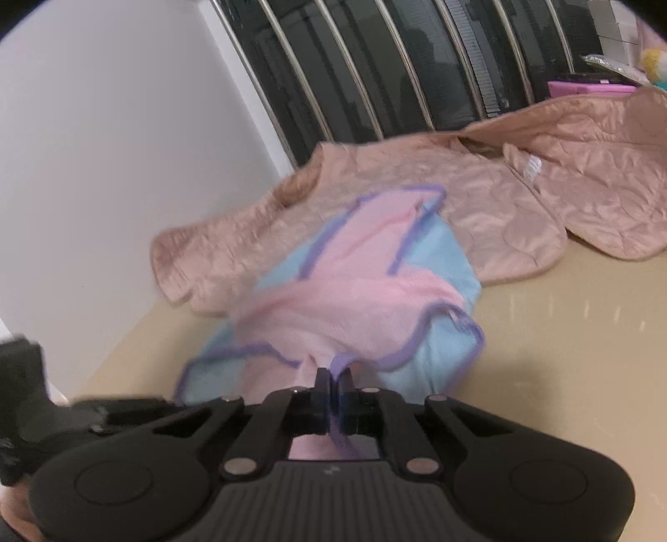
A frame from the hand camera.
Depth of point (149,146) from the viewer?
Roughly 22.0 in.
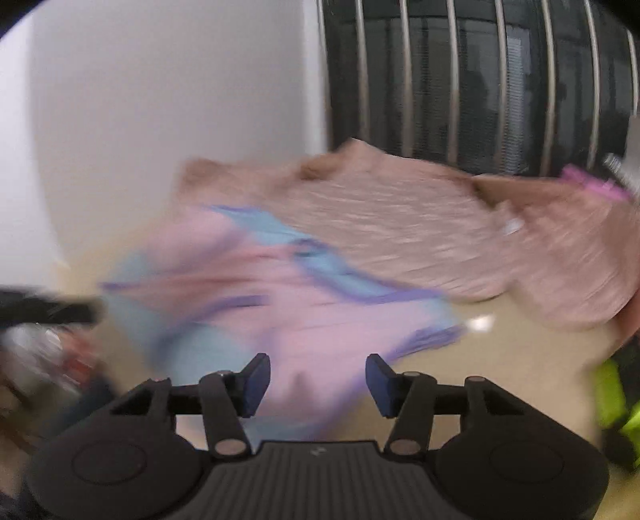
Depth of point (423,110) from the viewer?
Roughly 27.2 in.
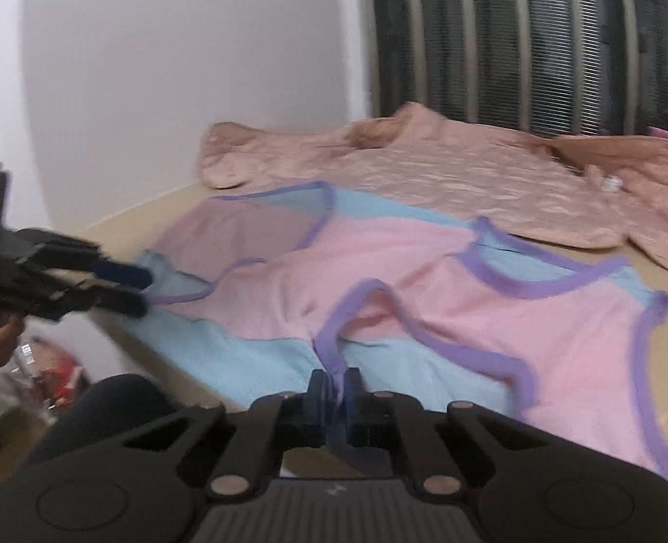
Depth of point (82,167) from the viewer?
Roughly 18.2 in.
